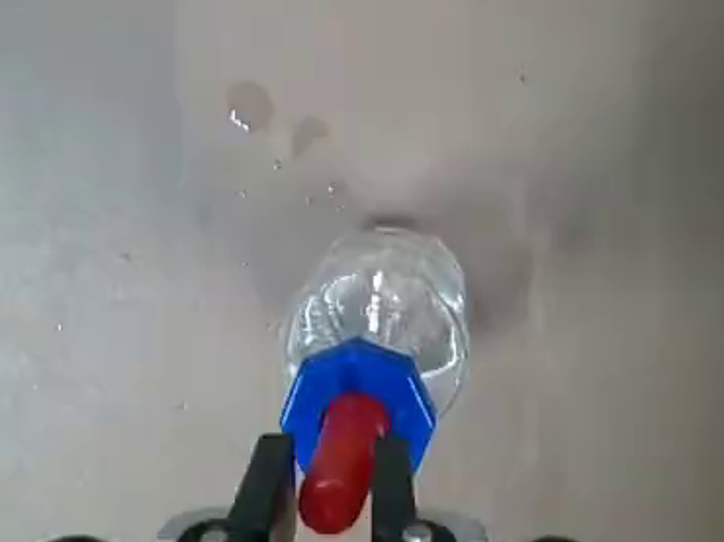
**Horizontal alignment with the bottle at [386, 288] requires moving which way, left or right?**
right

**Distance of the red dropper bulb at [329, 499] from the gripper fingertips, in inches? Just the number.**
0.5

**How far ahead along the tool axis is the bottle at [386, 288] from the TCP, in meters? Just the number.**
0.070

